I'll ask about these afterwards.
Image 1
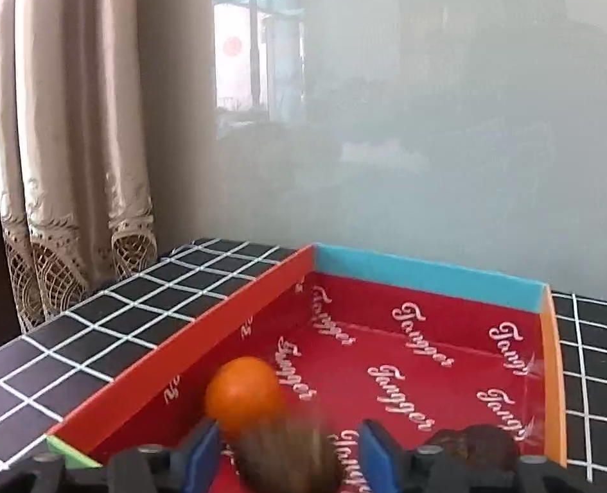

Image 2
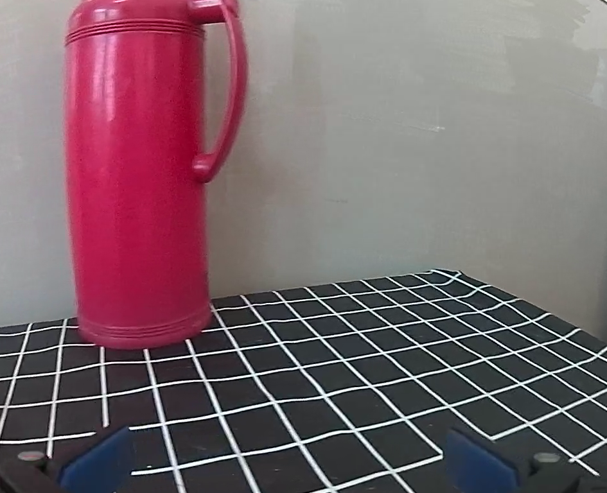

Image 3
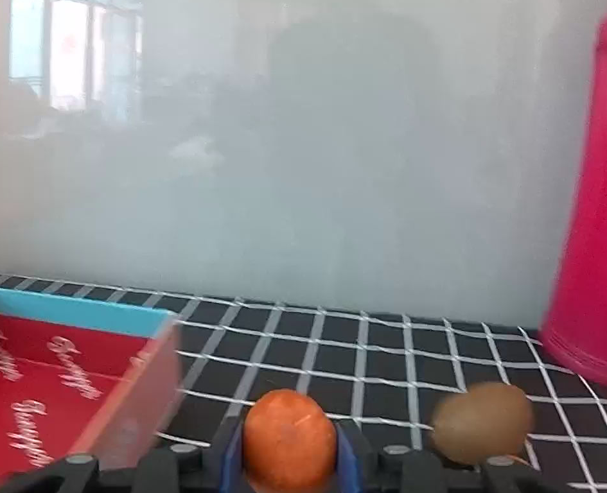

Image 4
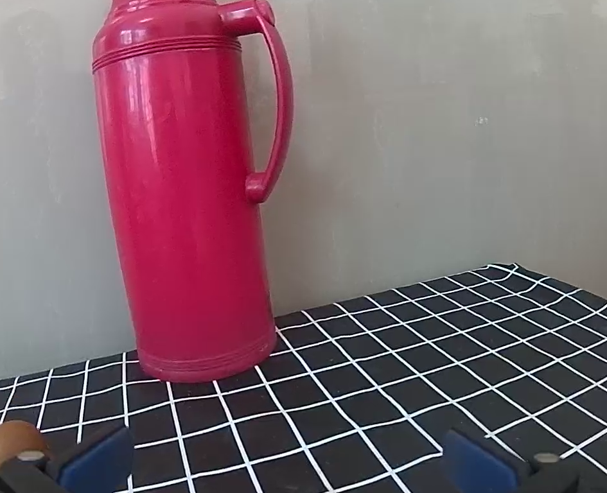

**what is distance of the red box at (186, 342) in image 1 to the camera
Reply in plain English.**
The depth is 8.6 in.

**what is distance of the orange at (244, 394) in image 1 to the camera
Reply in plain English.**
Approximately 8.1 in.

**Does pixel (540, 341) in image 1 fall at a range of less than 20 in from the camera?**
Yep

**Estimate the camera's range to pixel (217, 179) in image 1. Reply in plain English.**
The depth is 23.9 in.

